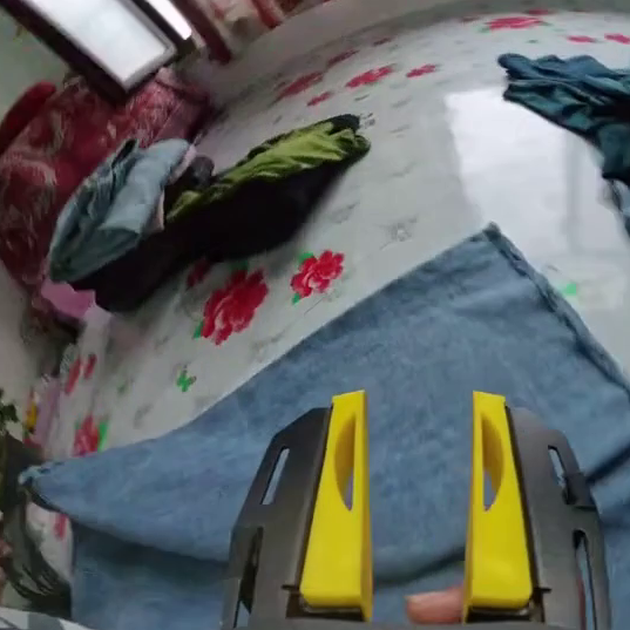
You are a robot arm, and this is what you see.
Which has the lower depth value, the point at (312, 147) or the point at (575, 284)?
point at (575, 284)
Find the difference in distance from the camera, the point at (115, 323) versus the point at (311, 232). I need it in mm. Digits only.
422
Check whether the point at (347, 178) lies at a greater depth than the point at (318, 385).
yep
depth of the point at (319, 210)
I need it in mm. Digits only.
661
